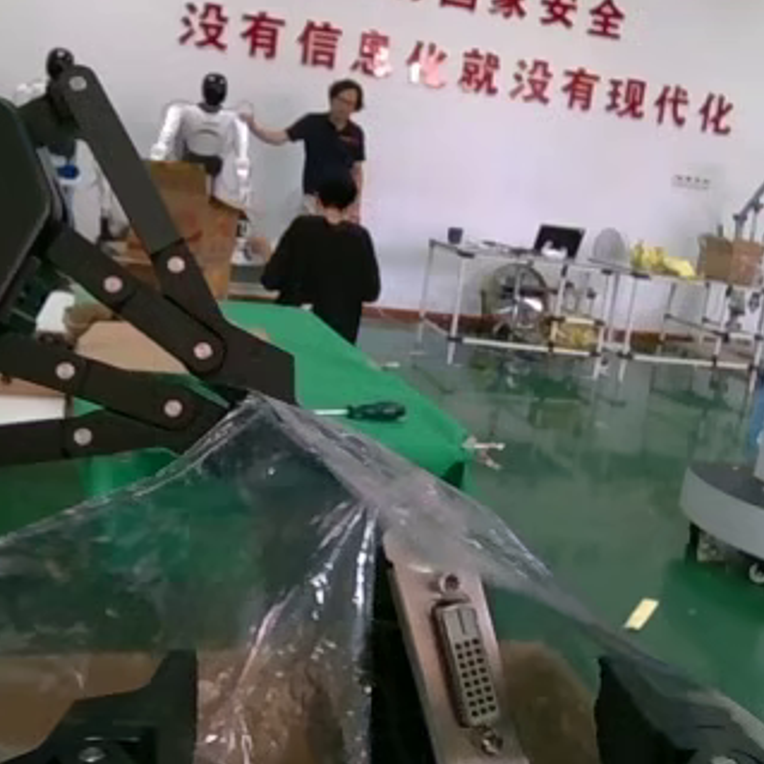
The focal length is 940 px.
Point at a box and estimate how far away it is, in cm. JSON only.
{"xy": [729, 259], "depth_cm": 551.6}
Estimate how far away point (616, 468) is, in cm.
385.4
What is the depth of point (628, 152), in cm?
610.4
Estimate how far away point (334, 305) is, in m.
3.994
